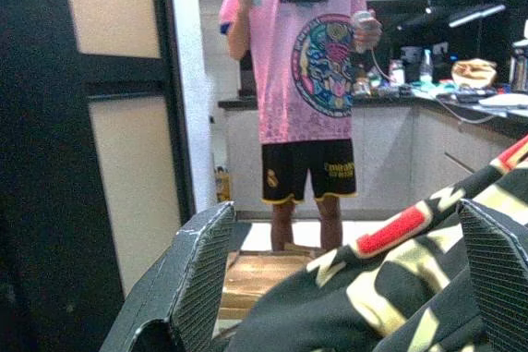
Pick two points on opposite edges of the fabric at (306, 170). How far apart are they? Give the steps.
Actual size: about 33.0 cm
Edge pixels: (263, 174), (353, 167)
Size in the image = sqrt((353 - 263)^2 + (174 - 167)^2) = 90 px
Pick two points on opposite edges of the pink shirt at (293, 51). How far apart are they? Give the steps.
Actual size: about 34.5 cm
Edge pixels: (251, 52), (350, 50)
Size in the image = sqrt((350 - 251)^2 + (52 - 50)^2) = 99 px
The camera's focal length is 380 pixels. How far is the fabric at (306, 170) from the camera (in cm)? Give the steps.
Distance from the camera = focal length * actual size / size in the image = 380 * 33.0 / 90 = 139.3 cm
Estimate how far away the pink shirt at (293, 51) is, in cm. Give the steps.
Distance from the camera = focal length * actual size / size in the image = 380 * 34.5 / 99 = 132.4 cm
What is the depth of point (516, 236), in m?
0.084
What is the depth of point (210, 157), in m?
1.253
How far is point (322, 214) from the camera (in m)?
1.473
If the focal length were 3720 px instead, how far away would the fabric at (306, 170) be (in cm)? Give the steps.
Distance from the camera = focal length * actual size / size in the image = 3720 * 33.0 / 90 = 1364.0 cm
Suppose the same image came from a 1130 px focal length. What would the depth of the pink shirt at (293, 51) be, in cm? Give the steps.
Distance from the camera = focal length * actual size / size in the image = 1130 * 34.5 / 99 = 393.8 cm
